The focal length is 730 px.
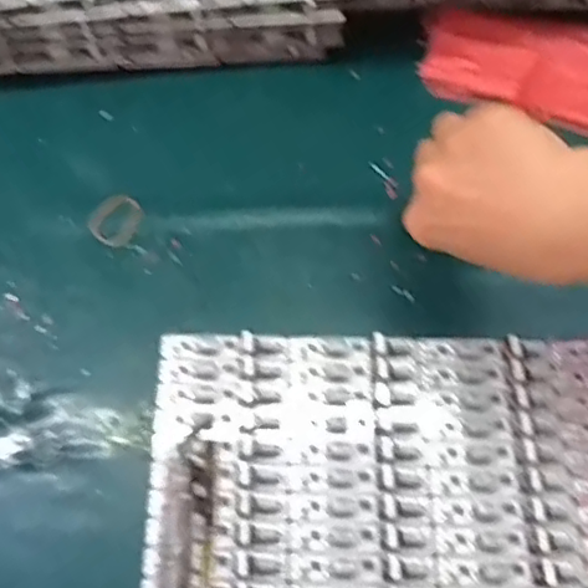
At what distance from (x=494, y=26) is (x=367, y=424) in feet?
1.01

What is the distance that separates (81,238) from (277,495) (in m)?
0.20

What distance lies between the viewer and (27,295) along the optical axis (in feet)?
1.45

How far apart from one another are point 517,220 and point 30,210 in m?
0.31

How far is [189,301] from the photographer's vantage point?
0.45 meters

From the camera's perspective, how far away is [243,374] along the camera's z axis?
41.6 centimetres

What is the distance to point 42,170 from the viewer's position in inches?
19.01

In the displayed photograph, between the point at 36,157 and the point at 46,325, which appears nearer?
the point at 46,325

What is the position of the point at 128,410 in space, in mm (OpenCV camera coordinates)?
(-95, 67, 412)

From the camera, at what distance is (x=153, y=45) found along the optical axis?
0.50 metres

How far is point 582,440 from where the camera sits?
1.362ft

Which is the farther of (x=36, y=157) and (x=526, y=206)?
(x=36, y=157)

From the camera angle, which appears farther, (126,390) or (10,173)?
(10,173)

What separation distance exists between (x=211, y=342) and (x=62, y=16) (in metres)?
0.24

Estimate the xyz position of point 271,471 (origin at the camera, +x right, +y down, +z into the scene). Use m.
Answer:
(-0.013, 0.097, 0.400)

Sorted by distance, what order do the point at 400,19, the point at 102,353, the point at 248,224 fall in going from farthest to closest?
the point at 400,19 > the point at 248,224 > the point at 102,353

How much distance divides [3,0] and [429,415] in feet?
1.21

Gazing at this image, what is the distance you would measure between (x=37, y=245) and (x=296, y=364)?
0.18m

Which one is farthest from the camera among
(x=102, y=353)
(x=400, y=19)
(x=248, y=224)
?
(x=400, y=19)

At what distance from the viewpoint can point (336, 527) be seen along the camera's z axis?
388mm

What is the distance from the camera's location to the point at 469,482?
1.324 feet

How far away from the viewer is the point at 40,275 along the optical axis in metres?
0.45

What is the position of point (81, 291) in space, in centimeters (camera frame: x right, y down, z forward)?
(-13.2, -0.2, 44.2)
